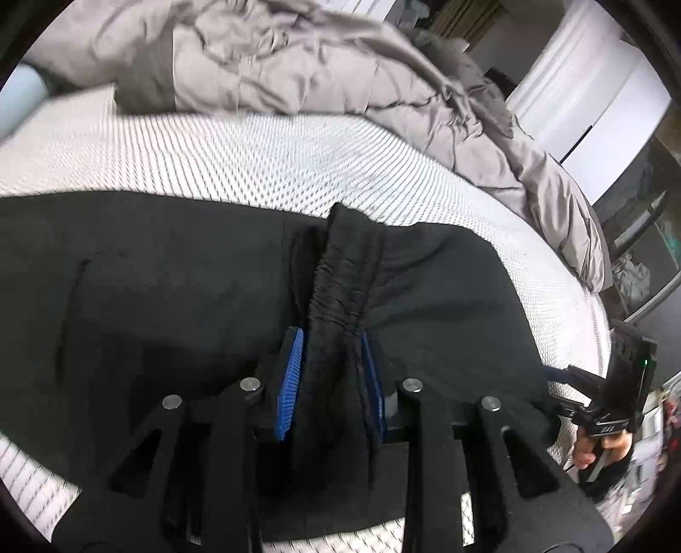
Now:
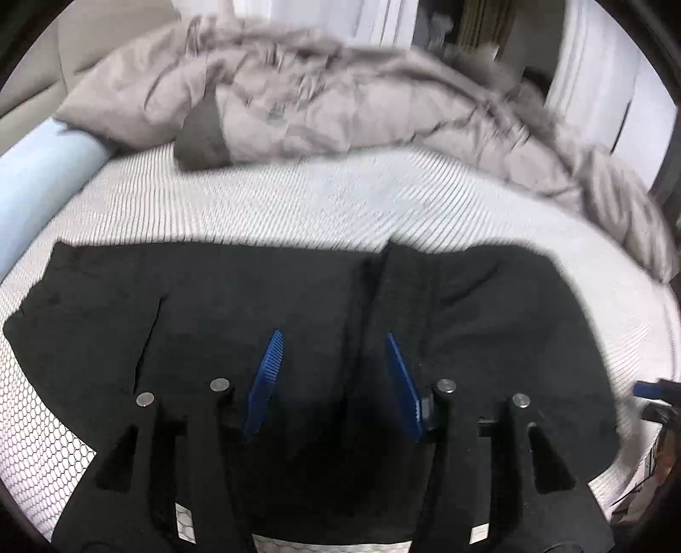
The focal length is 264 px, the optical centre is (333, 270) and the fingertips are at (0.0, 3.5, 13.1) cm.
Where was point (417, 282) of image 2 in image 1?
[361, 253]
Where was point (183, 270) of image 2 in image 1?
[111, 226]
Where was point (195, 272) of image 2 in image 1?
[124, 228]
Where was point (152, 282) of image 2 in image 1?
[77, 239]
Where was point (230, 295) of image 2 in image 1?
[163, 256]
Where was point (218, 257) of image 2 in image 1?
[151, 211]
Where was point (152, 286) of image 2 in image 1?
[76, 245]
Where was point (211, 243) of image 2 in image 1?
[144, 193]
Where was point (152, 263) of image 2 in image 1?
[77, 216]
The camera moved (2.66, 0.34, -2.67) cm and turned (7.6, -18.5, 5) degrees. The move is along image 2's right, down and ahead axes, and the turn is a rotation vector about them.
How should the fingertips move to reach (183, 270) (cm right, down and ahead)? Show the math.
Same point in image 1: (111, 226)
Lens distortion: too large to triangulate
Depth ~ 24.6 cm
Right of the camera ~ -15.9 cm
Down from the camera ~ 0.0 cm
From the fingertips = (right, down, depth) - fingertips = (-15.9, 0.0, 24.6) - (0.0, 3.5, 13.1) = (-15.9, -3.5, 11.5) cm
Would closing now pinch that exact spot? no
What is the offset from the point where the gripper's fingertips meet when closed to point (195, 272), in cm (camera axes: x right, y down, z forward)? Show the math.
Same point in image 1: (124, 228)
Lens distortion: too large to triangulate
Depth ~ 24.7 cm
Right of the camera ~ -14.4 cm
Down from the camera ~ 0.1 cm
From the fingertips = (right, down, depth) - fingertips = (-14.4, 0.1, 24.7) - (0.0, 3.5, 13.1) = (-14.4, -3.4, 11.6) cm
Would closing now pinch that exact spot? no
